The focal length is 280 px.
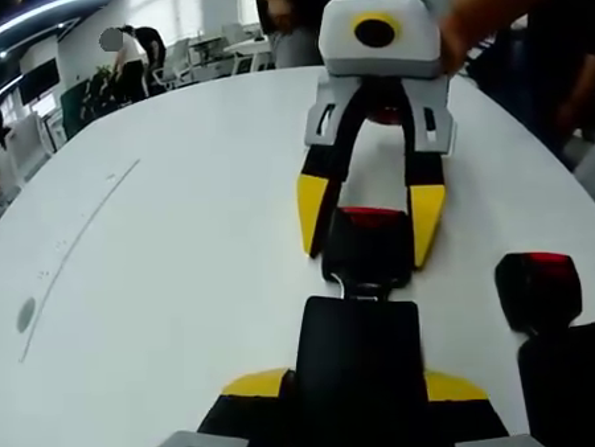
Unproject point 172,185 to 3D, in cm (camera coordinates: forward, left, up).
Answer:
(27.2, 13.3, 4.0)

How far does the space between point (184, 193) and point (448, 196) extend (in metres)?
0.240

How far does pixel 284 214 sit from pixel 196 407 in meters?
0.145

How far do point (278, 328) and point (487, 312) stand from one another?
12.0 cm

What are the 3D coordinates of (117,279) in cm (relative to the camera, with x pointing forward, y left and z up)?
(18.8, 14.8, -4.1)

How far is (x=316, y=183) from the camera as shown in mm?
171

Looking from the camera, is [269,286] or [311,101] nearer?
[269,286]

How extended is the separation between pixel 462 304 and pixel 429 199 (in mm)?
65

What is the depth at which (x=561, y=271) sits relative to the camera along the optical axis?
0.102m

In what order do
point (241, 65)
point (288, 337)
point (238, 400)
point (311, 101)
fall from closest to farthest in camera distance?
1. point (238, 400)
2. point (288, 337)
3. point (311, 101)
4. point (241, 65)

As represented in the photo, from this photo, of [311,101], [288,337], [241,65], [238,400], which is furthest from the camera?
[241,65]

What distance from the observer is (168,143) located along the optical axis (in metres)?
0.369

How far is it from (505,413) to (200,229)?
0.771 feet

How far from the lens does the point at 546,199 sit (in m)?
0.189

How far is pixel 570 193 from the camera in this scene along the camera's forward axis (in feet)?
0.626

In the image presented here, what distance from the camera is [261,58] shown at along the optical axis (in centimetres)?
185.9

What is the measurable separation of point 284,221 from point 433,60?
0.151 meters

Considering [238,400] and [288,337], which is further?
[288,337]

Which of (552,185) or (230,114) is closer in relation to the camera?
(552,185)

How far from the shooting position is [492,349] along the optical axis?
0.362ft

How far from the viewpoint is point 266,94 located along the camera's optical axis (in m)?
0.468

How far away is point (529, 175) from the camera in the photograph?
0.218 m

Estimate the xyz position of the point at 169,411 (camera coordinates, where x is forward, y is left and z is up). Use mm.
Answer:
(114, 74, -96)
